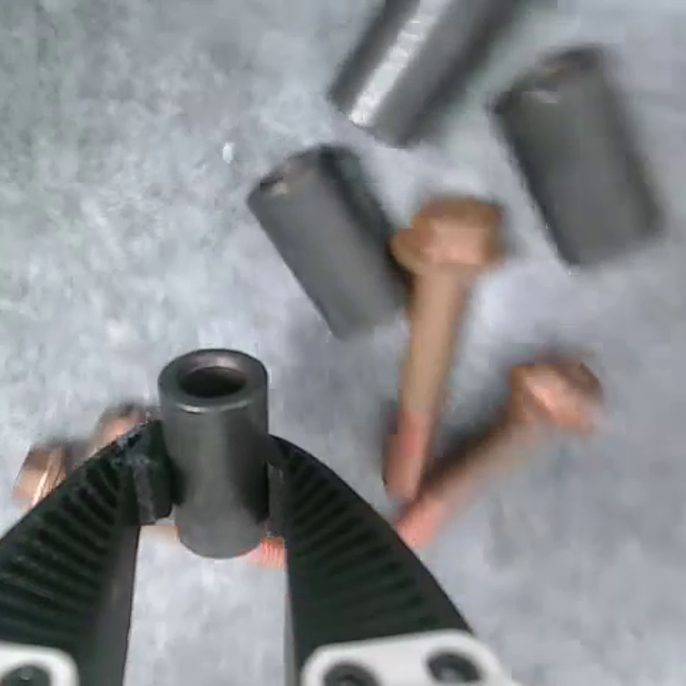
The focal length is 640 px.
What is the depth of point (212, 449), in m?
0.114
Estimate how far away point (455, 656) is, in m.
0.076
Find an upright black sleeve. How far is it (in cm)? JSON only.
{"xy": [213, 415], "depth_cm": 10.9}
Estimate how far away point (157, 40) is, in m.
0.115
